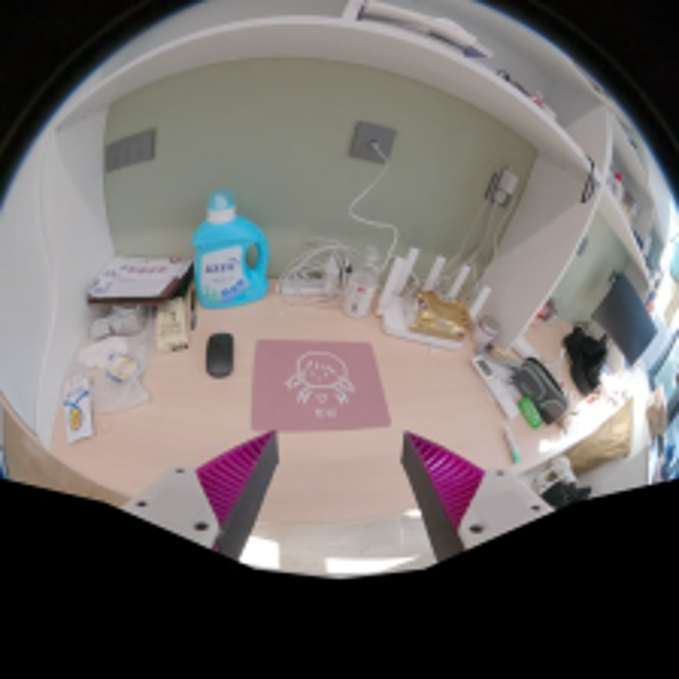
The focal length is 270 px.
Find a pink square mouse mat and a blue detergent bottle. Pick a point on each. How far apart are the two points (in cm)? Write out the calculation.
Pink square mouse mat: at (316, 383), depth ≈ 51.7 cm
Blue detergent bottle: at (225, 259), depth ≈ 51.2 cm
Offset across the image ≈ 32.5 cm
Depth offset = 51.7 - 51.2 = 0.5 cm
Total distance = √(offset across the image² + depth offset²) = √(32.5² + 0.5²) = 32.5 cm
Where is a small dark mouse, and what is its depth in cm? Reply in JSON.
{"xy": [216, 353], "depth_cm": 48.8}
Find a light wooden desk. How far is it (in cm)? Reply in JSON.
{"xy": [183, 410], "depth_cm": 41.4}
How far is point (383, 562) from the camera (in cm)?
88.3
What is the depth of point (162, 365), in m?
0.462
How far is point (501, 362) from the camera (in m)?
0.648
